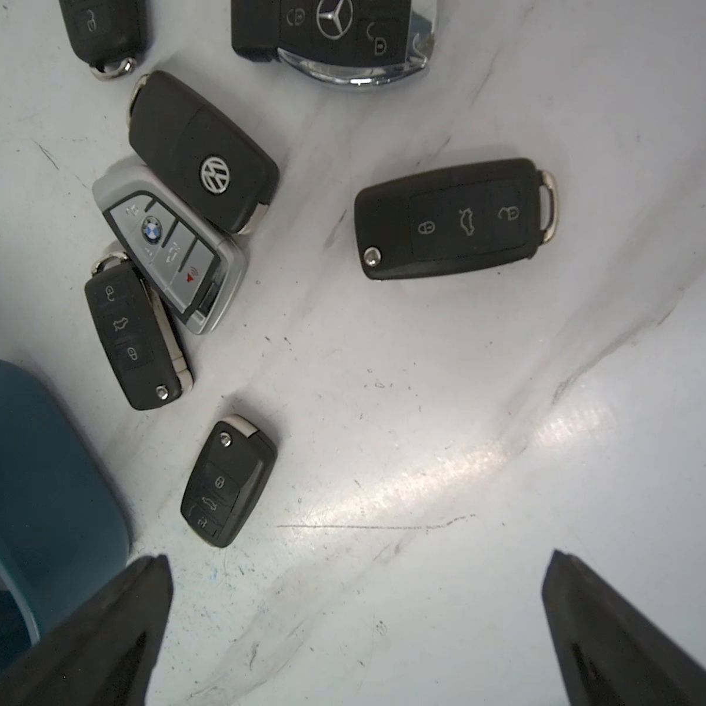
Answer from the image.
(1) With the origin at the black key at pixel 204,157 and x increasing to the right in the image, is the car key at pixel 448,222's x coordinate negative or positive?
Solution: Positive
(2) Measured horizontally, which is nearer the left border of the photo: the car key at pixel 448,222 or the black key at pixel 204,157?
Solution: The black key
